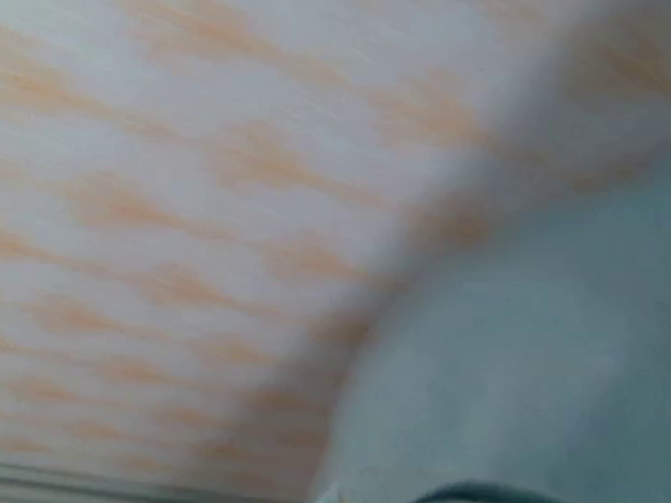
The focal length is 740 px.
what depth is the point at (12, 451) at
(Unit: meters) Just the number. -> 0.755
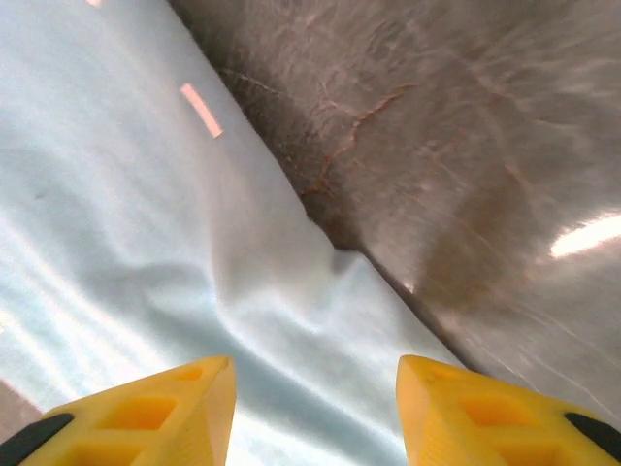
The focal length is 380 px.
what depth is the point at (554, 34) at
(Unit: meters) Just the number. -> 0.065
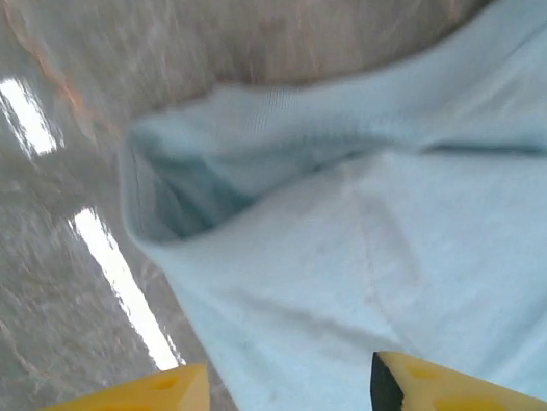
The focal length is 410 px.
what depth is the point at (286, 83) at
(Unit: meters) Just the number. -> 0.155
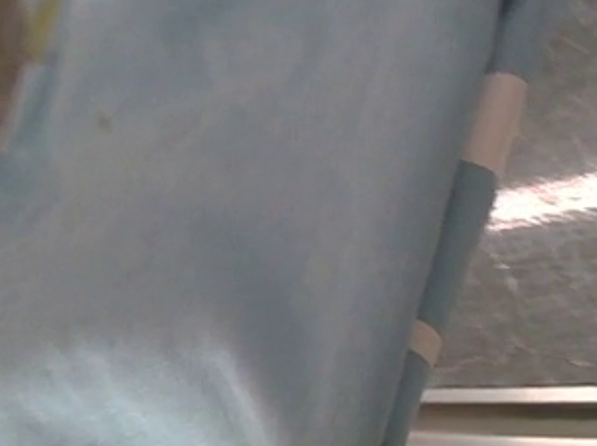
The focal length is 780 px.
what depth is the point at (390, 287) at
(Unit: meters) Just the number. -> 0.104
